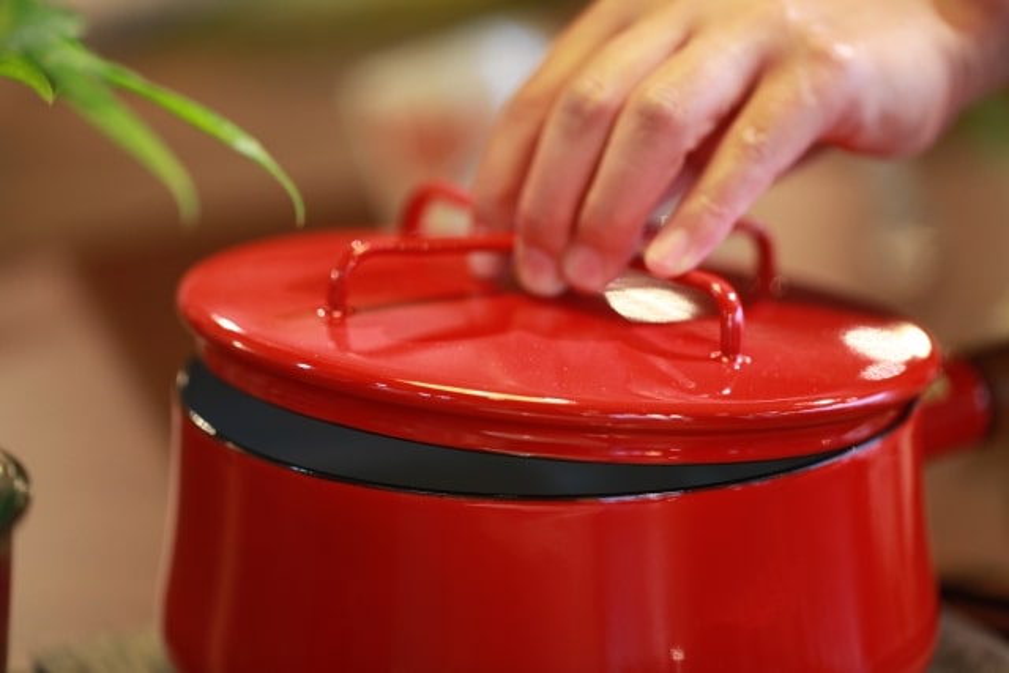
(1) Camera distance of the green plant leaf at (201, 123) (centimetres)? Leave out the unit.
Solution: 50.5
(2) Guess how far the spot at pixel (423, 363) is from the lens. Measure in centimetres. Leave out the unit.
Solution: 49.0
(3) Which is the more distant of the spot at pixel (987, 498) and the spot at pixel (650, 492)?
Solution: spot at pixel (987, 498)
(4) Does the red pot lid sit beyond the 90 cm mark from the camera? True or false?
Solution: false
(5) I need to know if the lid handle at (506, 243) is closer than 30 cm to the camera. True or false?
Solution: false
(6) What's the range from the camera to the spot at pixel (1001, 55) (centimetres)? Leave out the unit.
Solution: 62.5
